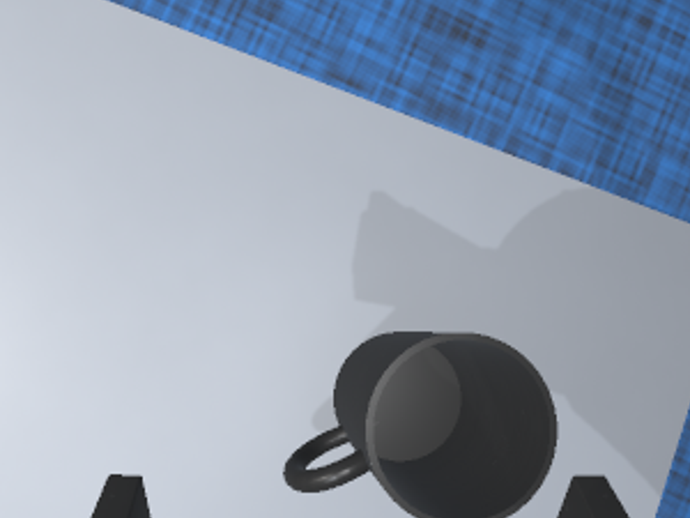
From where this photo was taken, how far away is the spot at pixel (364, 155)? 0.360 m
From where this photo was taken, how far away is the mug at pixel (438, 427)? 0.342 m
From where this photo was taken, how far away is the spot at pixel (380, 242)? 0.355 m
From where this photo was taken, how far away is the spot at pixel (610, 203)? 0.377 m
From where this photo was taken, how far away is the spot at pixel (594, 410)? 0.360 m
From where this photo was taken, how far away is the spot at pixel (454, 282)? 0.358 m
